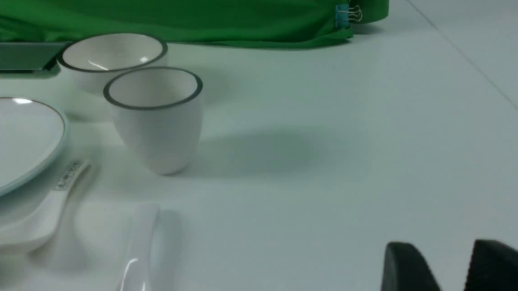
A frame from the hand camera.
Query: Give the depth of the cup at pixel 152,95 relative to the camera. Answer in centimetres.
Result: Approx. 37.4 cm.
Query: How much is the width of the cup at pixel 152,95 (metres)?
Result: Approx. 0.071 m.
